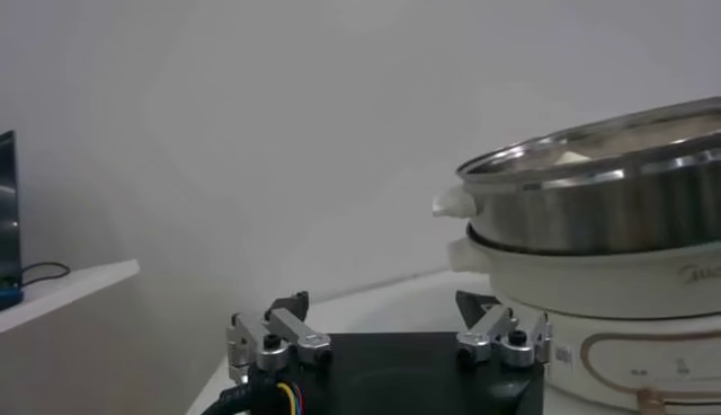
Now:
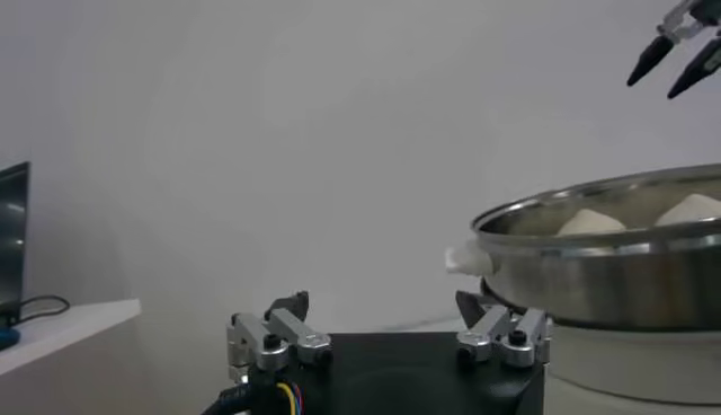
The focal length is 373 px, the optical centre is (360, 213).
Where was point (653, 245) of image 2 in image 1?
[626, 171]
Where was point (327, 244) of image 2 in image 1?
[319, 204]
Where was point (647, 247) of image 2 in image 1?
[620, 173]
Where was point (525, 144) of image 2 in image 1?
[513, 96]
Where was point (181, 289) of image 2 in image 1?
[178, 254]
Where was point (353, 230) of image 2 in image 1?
[344, 189]
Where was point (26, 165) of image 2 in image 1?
[11, 133]
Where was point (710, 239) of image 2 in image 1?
[679, 161]
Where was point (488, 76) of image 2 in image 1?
[474, 26]
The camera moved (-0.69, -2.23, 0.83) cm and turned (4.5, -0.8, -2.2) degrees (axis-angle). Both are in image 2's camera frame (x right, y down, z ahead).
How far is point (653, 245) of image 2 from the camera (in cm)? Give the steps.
In image 1: (626, 171)
Lens distortion: small
Without the rotation = (626, 171) rotated by (-4.5, 0.8, 2.2) degrees = (634, 211)
Shift in y = 211 − 245 = -34 px
Pixels from centre = 211 − 213 = -2 px
Depth = (focal length × move down − pixels from centre × move ahead) / shift = (373 × (-2.23) − (-2) × 0.83) / (-34) = (-831.79 − (-1.66)) / (-34) = -830.13 / (-34) = 24.4 cm
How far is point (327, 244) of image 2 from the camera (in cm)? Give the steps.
In image 1: (319, 204)
Lens distortion: small
Without the rotation = (319, 204) rotated by (-4.5, 0.8, 2.2) degrees = (324, 232)
Shift in y = 232 − 244 = -12 px
Pixels from centre = 232 − 213 = 19 px
Depth = (focal length × move down − pixels from centre × move ahead) / shift = (373 × (-2.23) − 19 × 0.83) / (-12) = (-831.79 − 15.77) / (-12) = -847.56 / (-12) = 70.6 cm
